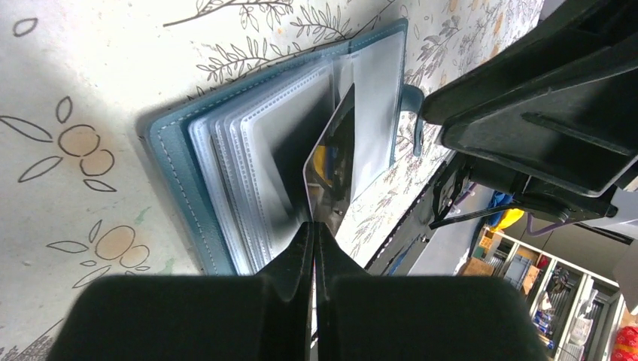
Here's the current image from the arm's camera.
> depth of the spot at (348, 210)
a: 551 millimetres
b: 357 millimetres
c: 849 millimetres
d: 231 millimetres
d
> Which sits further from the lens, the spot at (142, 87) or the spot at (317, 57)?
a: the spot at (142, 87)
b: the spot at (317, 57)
b
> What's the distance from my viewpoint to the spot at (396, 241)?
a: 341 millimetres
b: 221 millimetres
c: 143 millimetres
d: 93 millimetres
a
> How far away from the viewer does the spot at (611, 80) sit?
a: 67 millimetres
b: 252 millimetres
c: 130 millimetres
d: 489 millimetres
c
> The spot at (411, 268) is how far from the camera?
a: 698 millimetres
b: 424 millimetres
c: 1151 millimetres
b
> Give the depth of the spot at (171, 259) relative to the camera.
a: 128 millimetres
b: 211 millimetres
a
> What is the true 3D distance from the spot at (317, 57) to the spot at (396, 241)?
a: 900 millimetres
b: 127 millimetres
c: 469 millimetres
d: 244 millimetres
d
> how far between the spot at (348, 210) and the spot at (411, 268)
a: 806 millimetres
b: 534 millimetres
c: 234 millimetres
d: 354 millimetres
c
